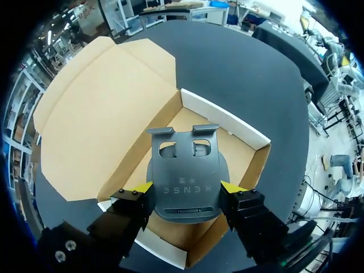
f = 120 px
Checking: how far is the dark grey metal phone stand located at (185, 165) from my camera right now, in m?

0.109 m.

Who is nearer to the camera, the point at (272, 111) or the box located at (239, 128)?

The box located at (239, 128) is closest.

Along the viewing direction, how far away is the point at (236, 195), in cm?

7.5 cm.

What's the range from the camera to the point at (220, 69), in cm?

It's about 23.2 cm away.

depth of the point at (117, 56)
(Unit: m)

The depth is 0.125 m.

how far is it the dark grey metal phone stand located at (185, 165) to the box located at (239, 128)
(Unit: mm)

Roughly 95 mm in a straight line.

